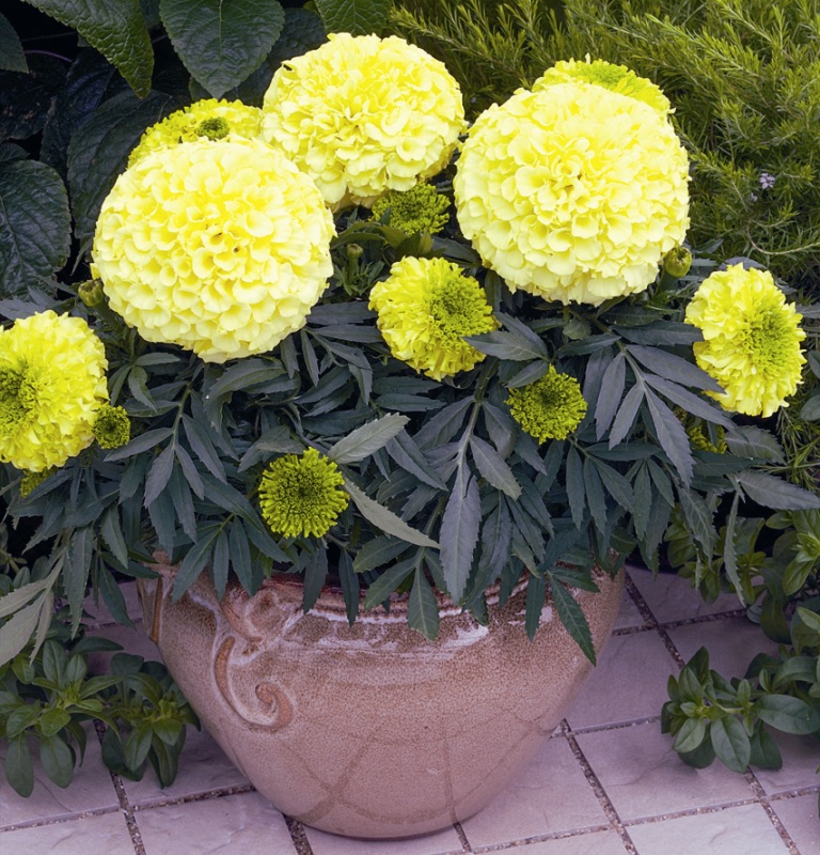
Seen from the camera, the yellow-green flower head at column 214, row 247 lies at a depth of 711 millimeters.
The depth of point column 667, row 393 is 761 millimeters.
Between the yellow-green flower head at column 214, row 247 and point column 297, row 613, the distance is 211 millimeters.
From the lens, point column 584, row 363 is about 788 millimeters away.
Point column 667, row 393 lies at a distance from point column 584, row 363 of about 46 millimeters.
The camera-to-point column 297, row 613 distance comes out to 836 millimeters.
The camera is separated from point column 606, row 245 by 727 millimeters.
